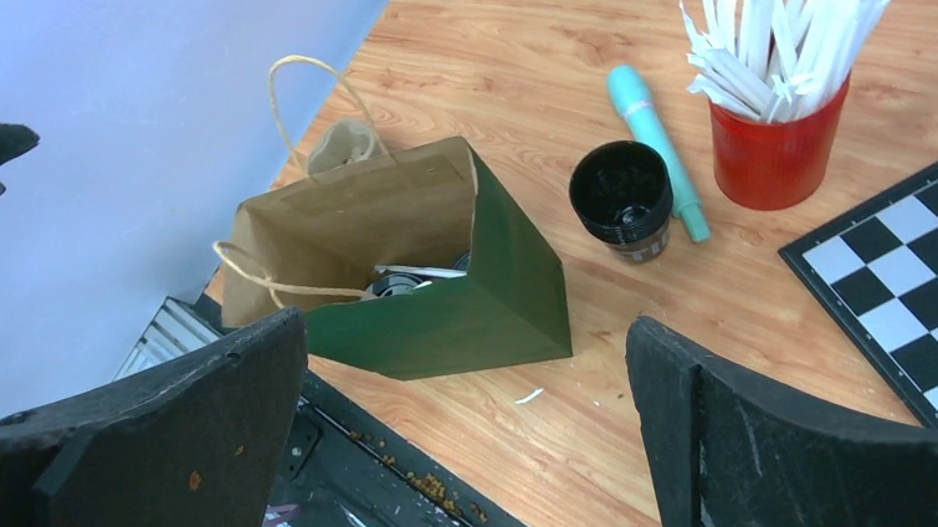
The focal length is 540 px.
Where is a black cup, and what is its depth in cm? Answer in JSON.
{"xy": [621, 198], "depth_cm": 55.5}
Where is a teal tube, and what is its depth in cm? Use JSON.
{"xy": [629, 90], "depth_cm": 61.6}
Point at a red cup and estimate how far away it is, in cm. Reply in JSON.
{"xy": [772, 154], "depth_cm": 45.5}
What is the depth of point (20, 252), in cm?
68.4
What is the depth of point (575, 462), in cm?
52.6
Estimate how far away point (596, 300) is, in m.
0.580
